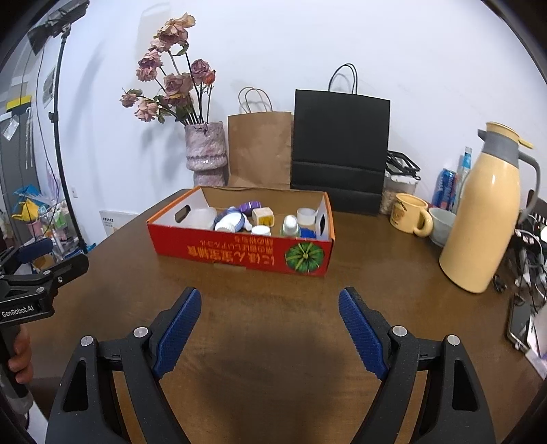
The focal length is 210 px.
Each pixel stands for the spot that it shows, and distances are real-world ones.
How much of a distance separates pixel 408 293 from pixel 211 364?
0.31m

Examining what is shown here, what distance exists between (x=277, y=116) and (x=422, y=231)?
493 mm

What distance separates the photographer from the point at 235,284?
312mm

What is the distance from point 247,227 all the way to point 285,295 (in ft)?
0.62

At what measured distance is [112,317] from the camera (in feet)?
0.75

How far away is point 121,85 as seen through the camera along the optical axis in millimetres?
597

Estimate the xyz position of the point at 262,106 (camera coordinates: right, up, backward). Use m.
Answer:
(-0.028, 0.393, -0.575)

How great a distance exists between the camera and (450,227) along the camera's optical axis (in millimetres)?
352

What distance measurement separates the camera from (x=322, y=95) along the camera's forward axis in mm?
439

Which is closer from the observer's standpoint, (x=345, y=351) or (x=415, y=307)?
(x=345, y=351)

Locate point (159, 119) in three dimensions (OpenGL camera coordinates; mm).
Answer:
(-334, 335, -497)

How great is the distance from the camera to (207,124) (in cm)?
52.8

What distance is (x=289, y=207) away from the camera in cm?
51.4

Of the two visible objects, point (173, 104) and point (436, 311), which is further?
point (173, 104)

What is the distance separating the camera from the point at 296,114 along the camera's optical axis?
47.8 centimetres

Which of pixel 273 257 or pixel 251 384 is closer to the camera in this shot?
pixel 251 384

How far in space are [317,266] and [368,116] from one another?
40.1cm

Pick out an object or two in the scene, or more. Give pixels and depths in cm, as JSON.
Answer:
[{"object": "green spray bottle", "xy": [291, 226], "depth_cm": 27.4}, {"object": "red cardboard box", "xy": [239, 251], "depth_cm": 32.6}]
